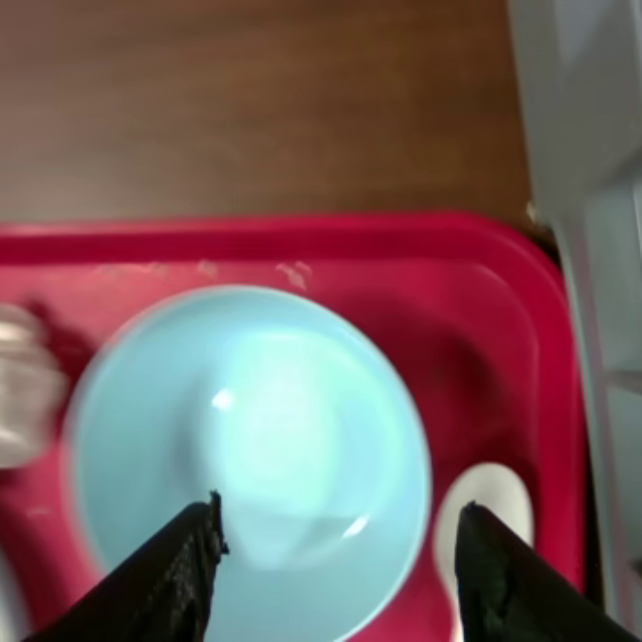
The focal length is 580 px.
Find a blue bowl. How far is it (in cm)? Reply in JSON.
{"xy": [243, 402], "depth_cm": 23.0}
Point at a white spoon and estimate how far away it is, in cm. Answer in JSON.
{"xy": [489, 484], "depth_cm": 20.1}
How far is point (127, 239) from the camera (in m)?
0.231
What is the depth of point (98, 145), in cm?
25.0
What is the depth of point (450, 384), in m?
0.216
